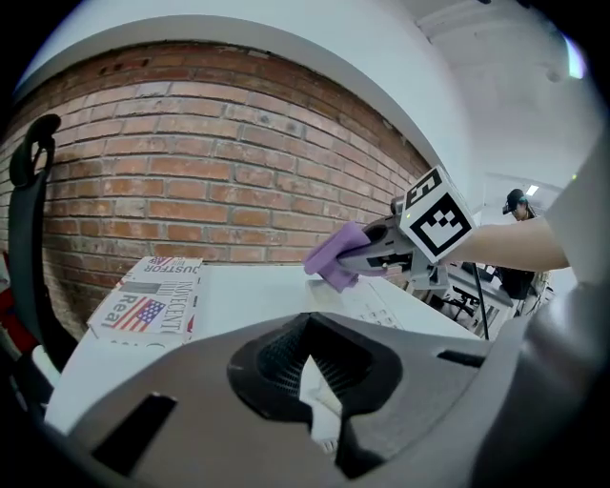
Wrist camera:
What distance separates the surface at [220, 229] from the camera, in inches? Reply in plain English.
The camera is separated from the surface at [220, 229] by 14.9 in.
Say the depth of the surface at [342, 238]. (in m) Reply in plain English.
Seen from the camera, the surface at [342, 238] lies at a depth of 0.216 m.
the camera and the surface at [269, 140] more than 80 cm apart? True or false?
false
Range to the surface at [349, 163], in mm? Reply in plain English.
Seen from the camera, the surface at [349, 163] lies at a depth of 503 mm.
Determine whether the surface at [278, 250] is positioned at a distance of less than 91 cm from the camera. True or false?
true
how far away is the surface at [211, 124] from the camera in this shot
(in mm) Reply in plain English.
Measured from the camera, the surface at [211, 124] is 279 mm away.
